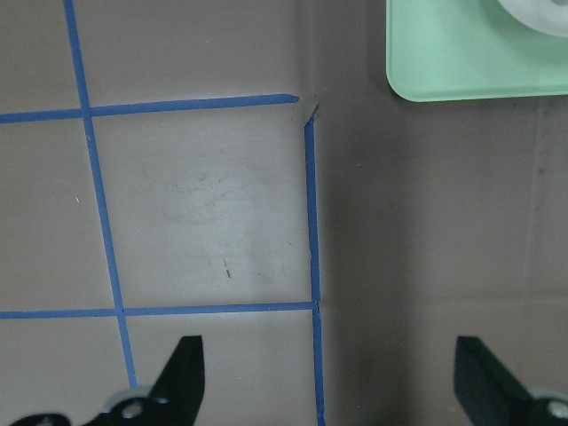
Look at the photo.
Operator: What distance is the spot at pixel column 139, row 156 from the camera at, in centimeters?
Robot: Depth: 45.8 centimeters.
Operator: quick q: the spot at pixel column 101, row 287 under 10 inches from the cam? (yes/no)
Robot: No
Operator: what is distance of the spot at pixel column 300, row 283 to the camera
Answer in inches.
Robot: Looks like 19.3 inches.
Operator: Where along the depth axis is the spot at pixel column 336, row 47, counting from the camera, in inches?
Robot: Its depth is about 16.5 inches.
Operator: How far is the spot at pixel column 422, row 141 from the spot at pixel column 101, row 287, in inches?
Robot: I get 16.1 inches.
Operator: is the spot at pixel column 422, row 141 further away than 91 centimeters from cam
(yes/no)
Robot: No
